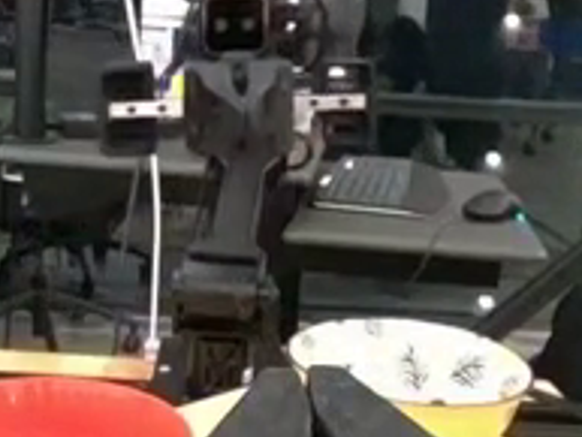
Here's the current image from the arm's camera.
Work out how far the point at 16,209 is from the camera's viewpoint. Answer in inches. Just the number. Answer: 62.2
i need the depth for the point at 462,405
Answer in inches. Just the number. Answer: 18.2
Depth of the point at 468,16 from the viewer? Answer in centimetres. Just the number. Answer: 366.3
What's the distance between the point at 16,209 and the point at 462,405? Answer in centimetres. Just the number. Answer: 124.3
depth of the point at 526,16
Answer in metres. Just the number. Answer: 3.676
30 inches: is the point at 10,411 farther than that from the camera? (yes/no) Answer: no
